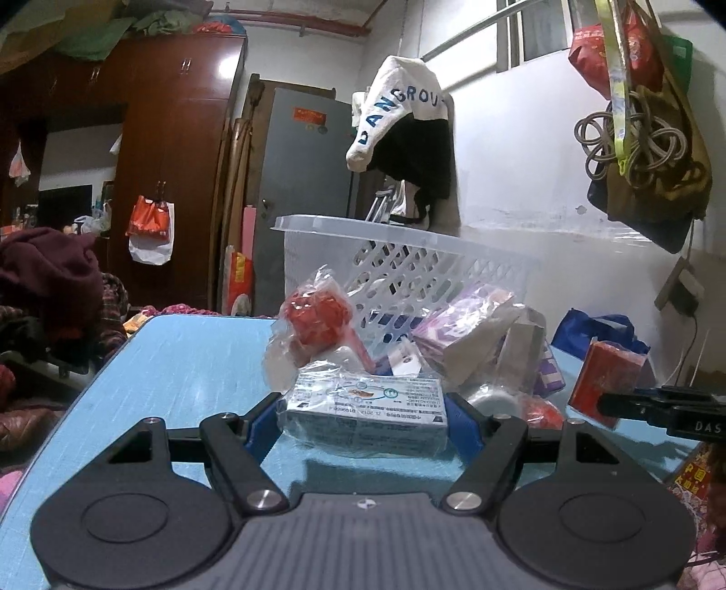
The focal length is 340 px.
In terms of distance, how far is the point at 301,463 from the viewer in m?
0.18

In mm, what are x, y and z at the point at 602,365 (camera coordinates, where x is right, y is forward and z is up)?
(180, 206, -32)

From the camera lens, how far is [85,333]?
650mm

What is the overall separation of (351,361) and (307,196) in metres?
2.65

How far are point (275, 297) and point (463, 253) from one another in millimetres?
2547

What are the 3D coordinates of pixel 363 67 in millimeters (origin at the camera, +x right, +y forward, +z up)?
(5, 2443, 2320)

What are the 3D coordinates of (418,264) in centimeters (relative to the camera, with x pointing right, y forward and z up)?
(4.7, 28.1, 4.8)

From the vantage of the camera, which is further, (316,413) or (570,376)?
(570,376)

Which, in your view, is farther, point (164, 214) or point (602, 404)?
point (164, 214)

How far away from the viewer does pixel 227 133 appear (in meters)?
2.07

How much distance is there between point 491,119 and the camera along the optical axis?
3.635 ft

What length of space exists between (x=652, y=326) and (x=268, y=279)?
8.377ft

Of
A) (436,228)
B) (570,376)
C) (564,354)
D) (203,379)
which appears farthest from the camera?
(436,228)

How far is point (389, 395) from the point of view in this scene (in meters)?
0.14

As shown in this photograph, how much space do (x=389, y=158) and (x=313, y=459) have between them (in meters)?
1.31

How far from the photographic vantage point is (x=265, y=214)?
8.252 ft

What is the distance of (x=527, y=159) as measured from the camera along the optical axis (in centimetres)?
96.3

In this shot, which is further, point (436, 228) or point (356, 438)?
point (436, 228)

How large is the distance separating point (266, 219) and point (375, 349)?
250.1 cm

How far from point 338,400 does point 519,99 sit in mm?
1322

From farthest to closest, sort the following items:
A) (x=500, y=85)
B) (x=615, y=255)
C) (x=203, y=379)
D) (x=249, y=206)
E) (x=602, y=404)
(x=249, y=206), (x=500, y=85), (x=615, y=255), (x=203, y=379), (x=602, y=404)

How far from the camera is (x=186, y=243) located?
6.790 ft

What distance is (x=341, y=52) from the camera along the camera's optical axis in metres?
2.44
